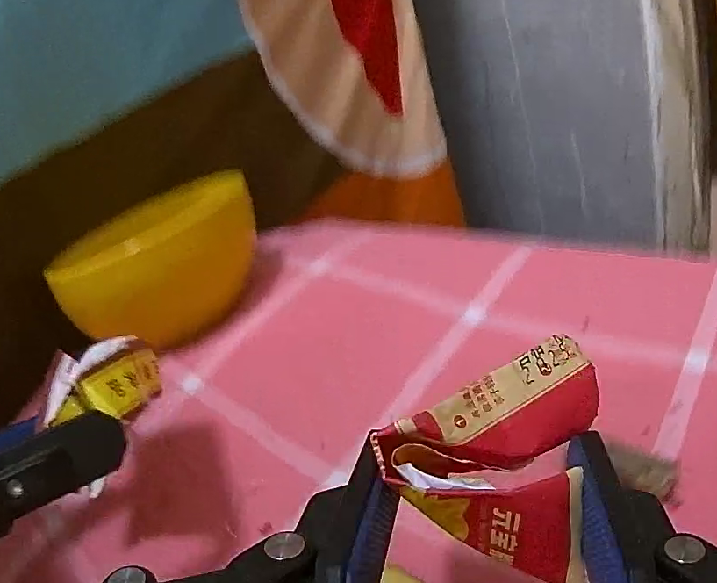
The difference in camera distance, the spot at (x=670, y=495) minus the spot at (x=656, y=547), is 7.0 centimetres.
Seen from the camera, the spot at (x=318, y=347) lies at a depth of 26.4 centimetres.
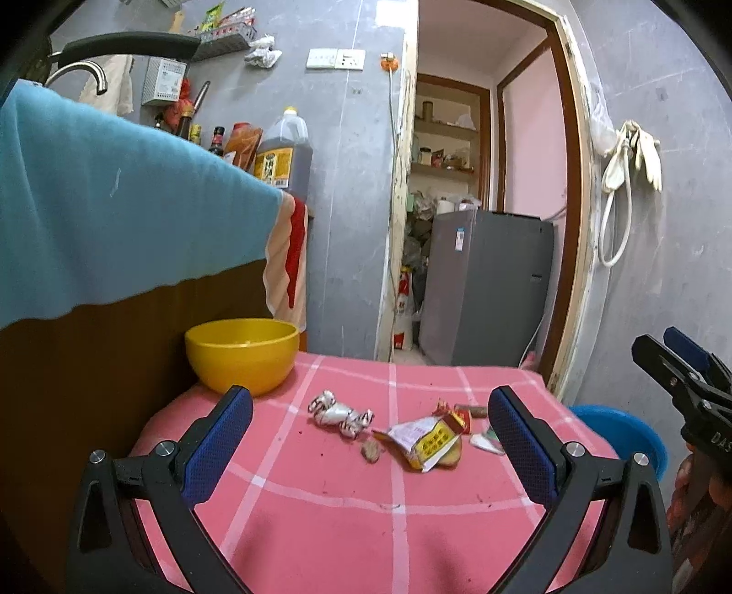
The difference in camera distance, the spot at (x=546, y=135) minus the spot at (x=190, y=191), is 94.3 centimetres.
Seen from the camera, the spot at (x=537, y=236) lies at a depth of 112.6 centimetres.
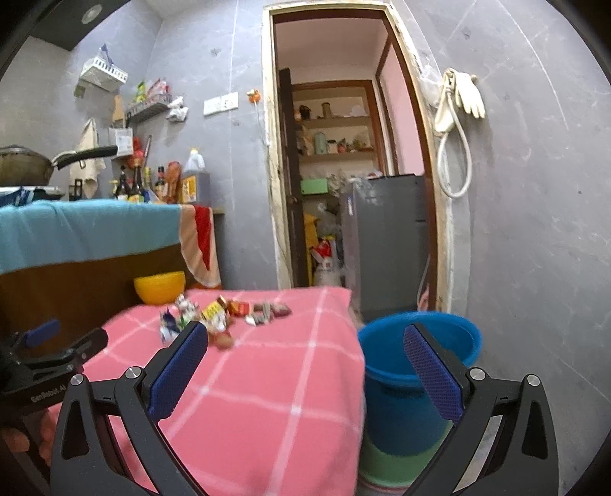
Seen from the camera, the spot at (x=305, y=151) lies at a depth of 208.6 centimetres.
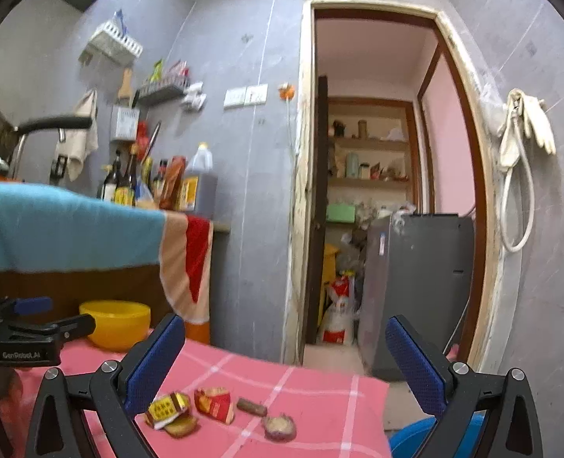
Seen from the camera, the spot at (x=440, y=72) lies at a depth of 113.0 centimetres.
